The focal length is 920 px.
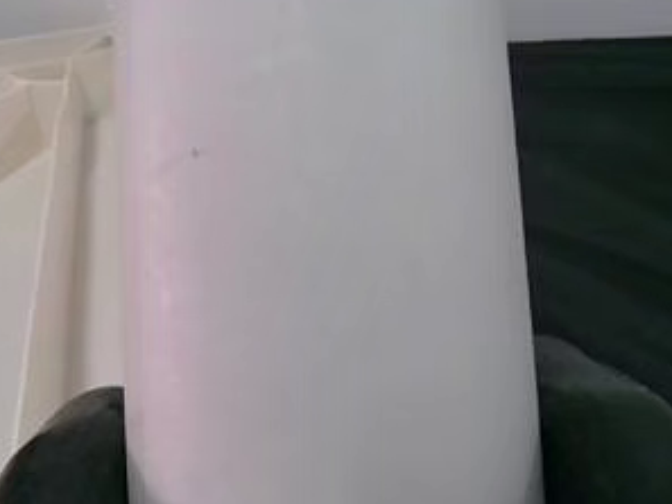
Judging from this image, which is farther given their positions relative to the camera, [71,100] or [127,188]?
[71,100]

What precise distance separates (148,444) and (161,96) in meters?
0.026

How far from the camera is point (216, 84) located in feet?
0.224

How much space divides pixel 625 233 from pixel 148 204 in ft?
0.983

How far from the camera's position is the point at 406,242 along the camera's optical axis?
0.219 ft

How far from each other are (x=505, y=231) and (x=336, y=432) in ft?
0.070

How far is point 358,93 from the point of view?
0.223 ft

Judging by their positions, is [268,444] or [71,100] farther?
[71,100]

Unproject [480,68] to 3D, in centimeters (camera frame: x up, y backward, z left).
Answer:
(1.4, -7.2, -1.1)

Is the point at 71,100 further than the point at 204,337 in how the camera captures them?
Yes

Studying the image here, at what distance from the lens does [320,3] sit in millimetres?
69

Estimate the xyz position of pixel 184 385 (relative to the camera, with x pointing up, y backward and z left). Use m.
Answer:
(-0.010, -0.066, 0.011)

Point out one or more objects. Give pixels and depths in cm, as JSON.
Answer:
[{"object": "tube", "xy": [322, 353], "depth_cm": 6.4}]

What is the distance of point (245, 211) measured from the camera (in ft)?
0.219

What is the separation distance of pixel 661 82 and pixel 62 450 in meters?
0.429

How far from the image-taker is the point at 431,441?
0.207 ft

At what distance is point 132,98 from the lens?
0.071 m

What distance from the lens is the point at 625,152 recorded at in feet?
1.332
